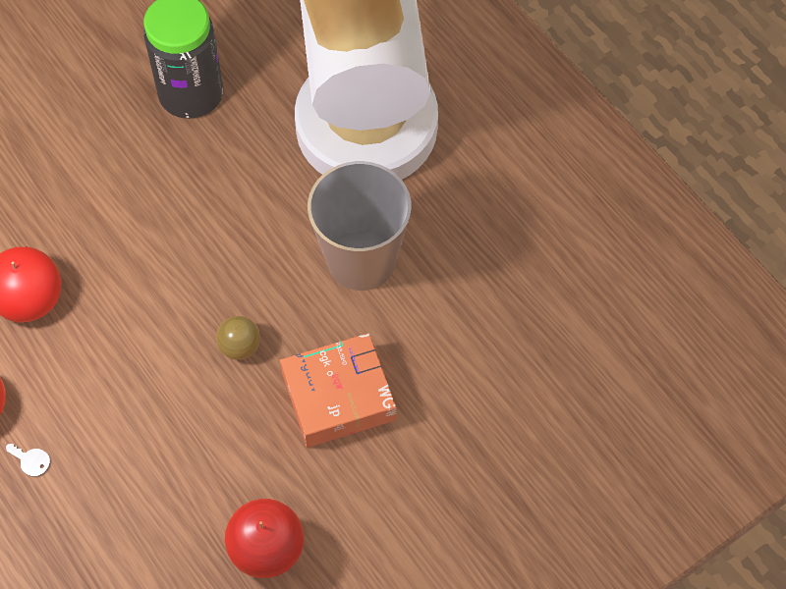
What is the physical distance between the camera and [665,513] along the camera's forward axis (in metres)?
1.423

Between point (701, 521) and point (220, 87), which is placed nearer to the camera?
point (701, 521)

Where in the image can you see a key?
[30, 460]

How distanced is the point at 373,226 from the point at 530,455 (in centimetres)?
26.4

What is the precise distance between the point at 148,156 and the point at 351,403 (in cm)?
34.0

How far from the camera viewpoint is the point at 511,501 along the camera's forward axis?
142.9 centimetres

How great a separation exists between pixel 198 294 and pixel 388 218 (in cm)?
19.0

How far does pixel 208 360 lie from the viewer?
4.886 feet

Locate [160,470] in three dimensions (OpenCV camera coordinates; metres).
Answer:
(-0.205, 0.155, 1.442)

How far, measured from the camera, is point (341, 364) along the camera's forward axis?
145.3 centimetres

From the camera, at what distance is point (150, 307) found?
59.57 inches

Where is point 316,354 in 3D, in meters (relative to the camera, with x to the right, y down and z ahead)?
(-0.068, 0.054, 1.458)

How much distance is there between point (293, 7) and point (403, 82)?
0.911 feet

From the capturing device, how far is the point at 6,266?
146.1 centimetres

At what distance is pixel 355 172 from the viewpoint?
1471 millimetres

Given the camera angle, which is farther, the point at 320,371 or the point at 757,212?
the point at 757,212

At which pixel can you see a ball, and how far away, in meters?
(238, 338), 1.457 meters

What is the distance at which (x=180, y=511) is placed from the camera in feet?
4.675

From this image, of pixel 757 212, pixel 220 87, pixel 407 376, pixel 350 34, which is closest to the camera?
pixel 350 34
